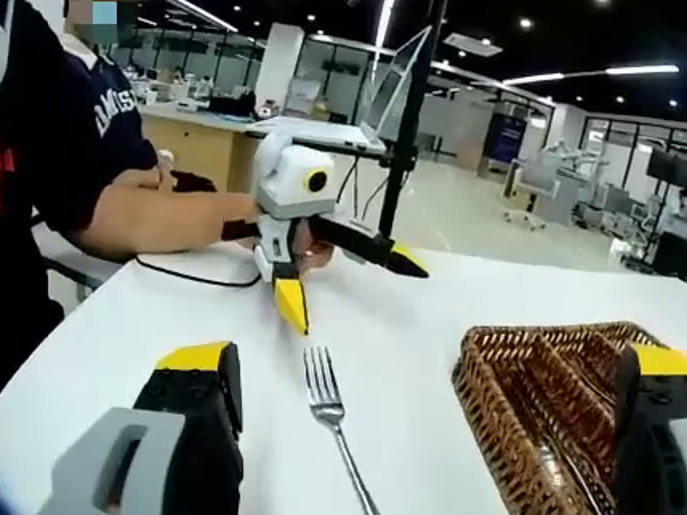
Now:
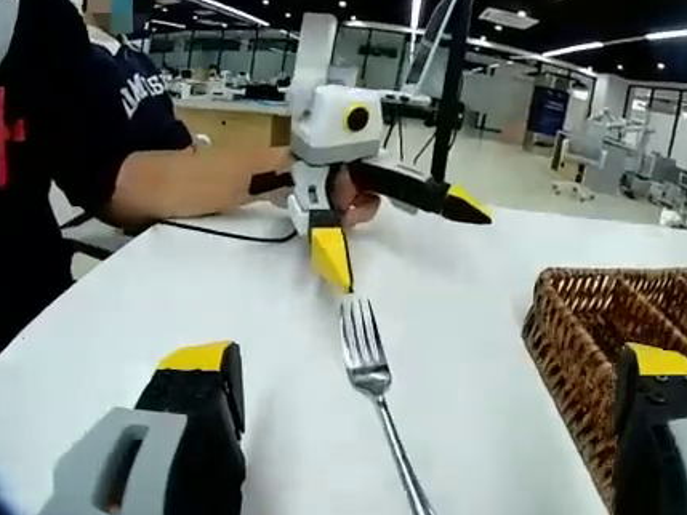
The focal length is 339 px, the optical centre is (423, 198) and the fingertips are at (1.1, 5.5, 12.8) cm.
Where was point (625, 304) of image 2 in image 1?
[541, 356]
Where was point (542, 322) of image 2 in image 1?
[466, 371]
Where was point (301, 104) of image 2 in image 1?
[270, 163]
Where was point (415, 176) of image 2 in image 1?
[364, 232]
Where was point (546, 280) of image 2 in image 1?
[471, 337]
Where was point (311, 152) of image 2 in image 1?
[276, 208]
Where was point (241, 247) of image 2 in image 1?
[210, 290]
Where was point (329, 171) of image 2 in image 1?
[290, 224]
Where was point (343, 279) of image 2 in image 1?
[301, 324]
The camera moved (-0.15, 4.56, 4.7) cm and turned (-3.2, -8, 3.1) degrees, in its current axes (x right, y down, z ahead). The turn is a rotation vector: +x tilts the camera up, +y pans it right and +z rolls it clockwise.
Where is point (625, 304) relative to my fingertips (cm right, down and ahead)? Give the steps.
Match in image 1: (541, 356)
Lens distortion: too large to triangulate
Depth: about 23.2 cm
Right of the camera: about 16.5 cm
Down from the camera: about 8.7 cm
From the fingertips = (right, down, depth) - fingertips = (16.5, 8.7, 23.2) - (1.1, 5.5, 12.8) = (15.4, 3.2, 10.4) cm
Between the fingers? no
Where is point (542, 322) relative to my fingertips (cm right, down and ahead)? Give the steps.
Match in image 1: (466, 371)
Lens distortion: too large to triangulate
Depth: about 21.6 cm
Right of the camera: about 8.3 cm
Down from the camera: about 8.7 cm
From the fingertips = (right, down, depth) - fingertips = (8.3, 8.7, 21.6) - (1.1, 5.5, 12.8) = (7.2, 3.2, 8.8) cm
Between the fingers? no
